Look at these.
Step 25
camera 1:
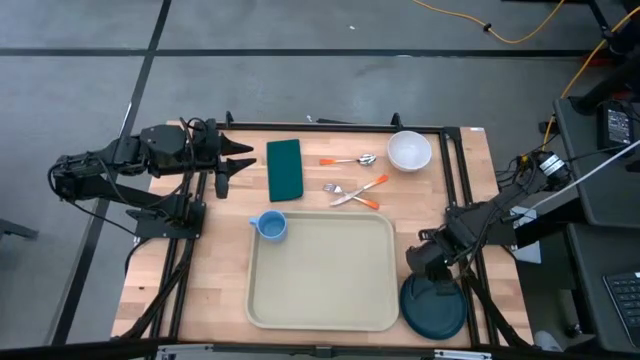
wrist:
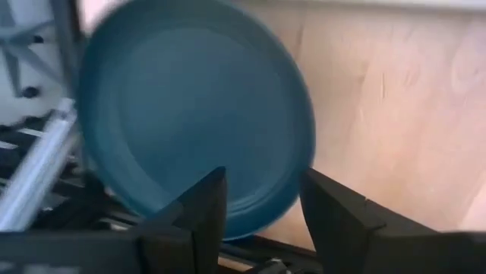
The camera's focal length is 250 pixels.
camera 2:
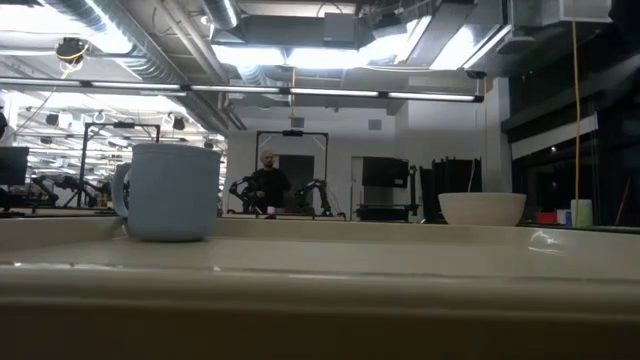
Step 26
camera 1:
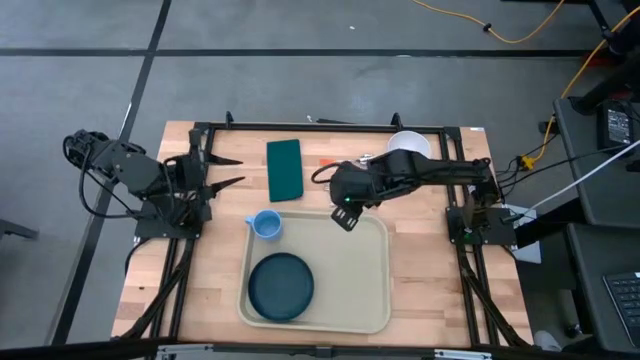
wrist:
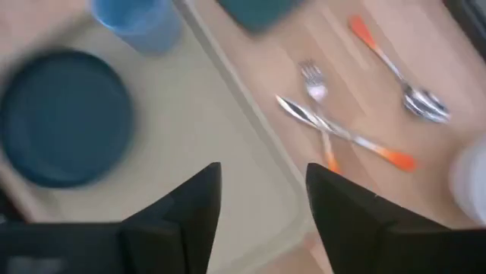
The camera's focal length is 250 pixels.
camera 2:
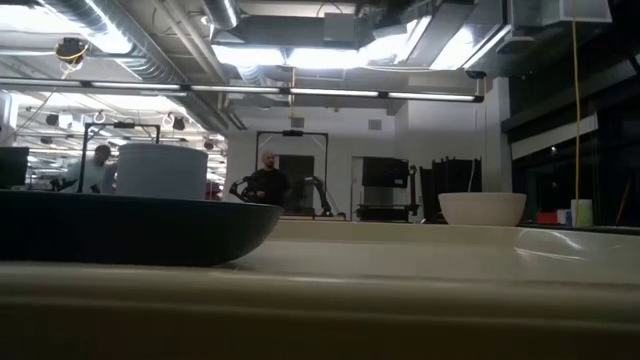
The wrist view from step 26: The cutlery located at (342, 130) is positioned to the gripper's right.
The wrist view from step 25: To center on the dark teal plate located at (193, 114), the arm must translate left.
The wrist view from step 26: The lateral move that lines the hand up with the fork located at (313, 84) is 9.6 cm to the right.
